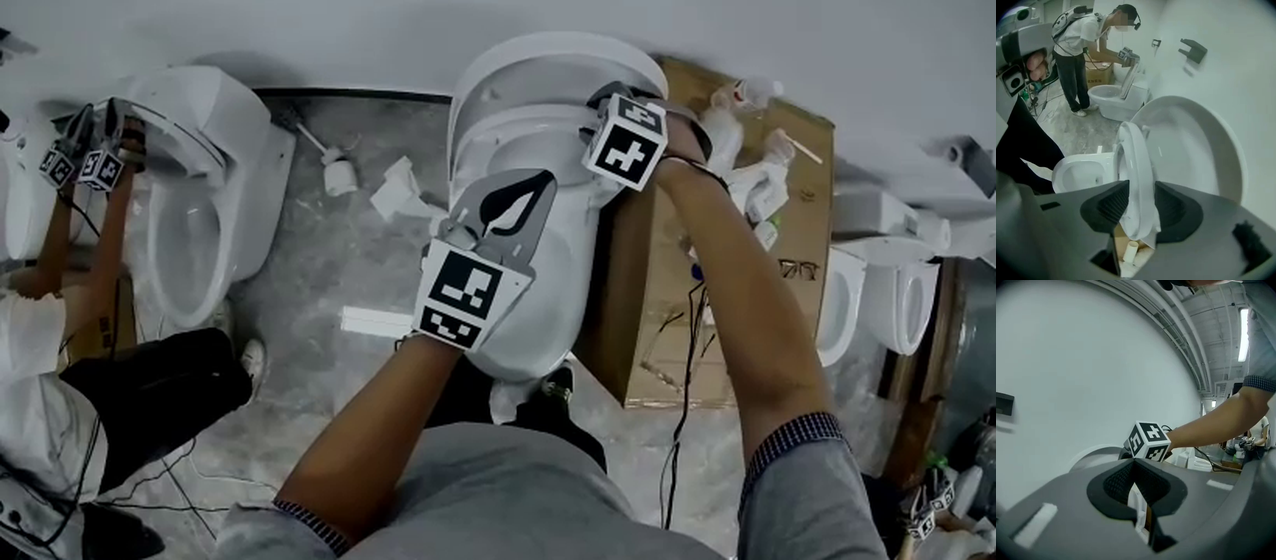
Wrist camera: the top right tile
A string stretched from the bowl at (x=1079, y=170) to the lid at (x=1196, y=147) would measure 0.765 m.
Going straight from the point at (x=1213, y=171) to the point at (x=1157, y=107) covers 0.155 m.
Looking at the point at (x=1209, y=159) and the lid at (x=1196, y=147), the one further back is the lid at (x=1196, y=147).
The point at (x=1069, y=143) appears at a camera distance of 0.913 m.
